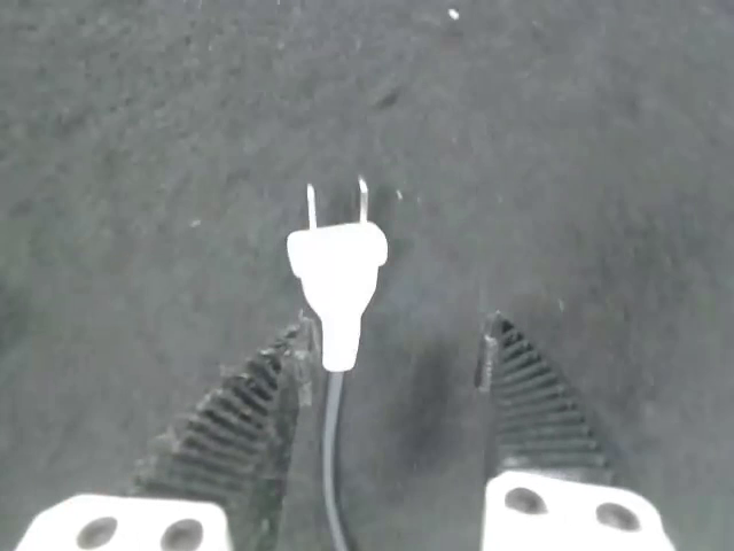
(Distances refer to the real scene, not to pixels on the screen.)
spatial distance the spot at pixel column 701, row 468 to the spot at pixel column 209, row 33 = 20.5 centimetres
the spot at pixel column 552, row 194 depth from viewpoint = 14.3 centimetres
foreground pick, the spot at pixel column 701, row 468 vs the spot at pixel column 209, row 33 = the spot at pixel column 209, row 33
